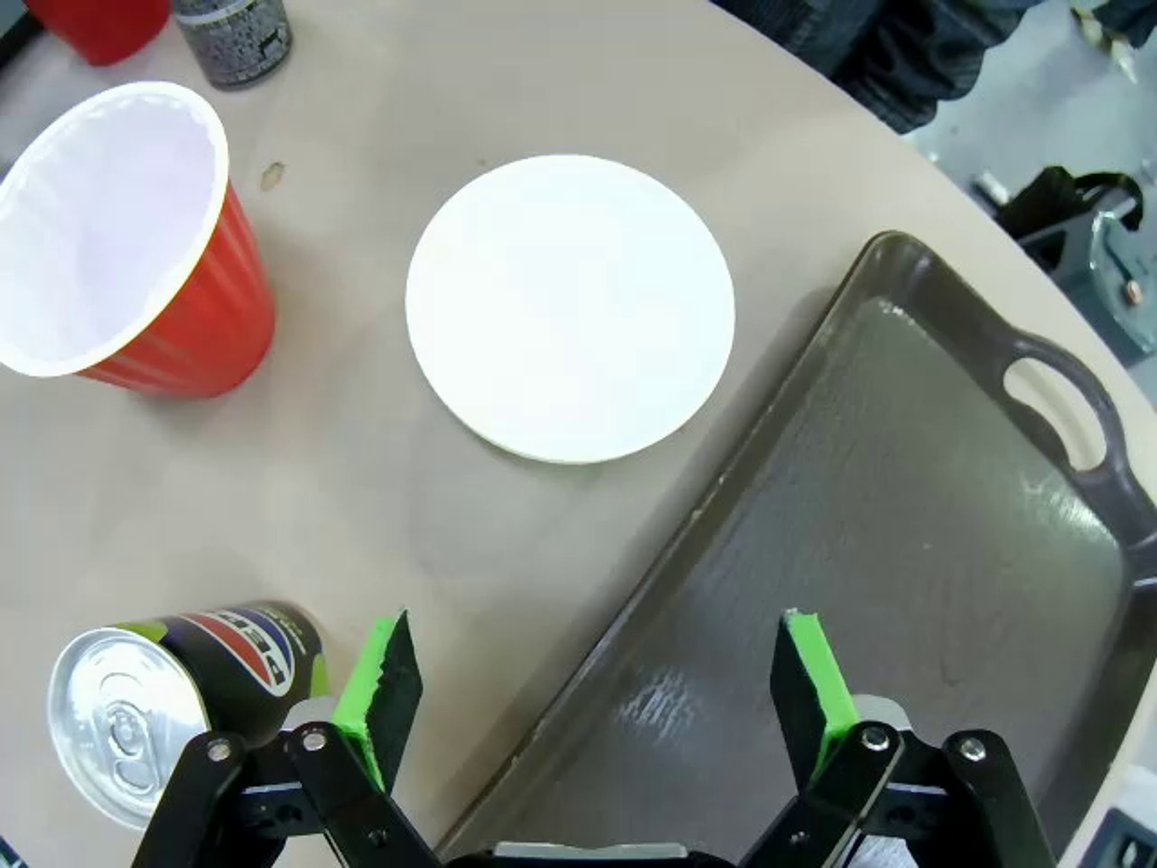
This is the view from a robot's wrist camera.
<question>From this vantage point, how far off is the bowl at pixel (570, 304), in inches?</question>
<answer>About 8.6 inches</answer>
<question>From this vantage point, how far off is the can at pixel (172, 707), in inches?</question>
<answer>About 4.7 inches</answer>
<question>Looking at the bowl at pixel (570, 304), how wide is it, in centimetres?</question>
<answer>About 11.2 centimetres</answer>
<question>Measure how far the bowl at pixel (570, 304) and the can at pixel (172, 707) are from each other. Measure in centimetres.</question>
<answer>About 17.0 centimetres</answer>
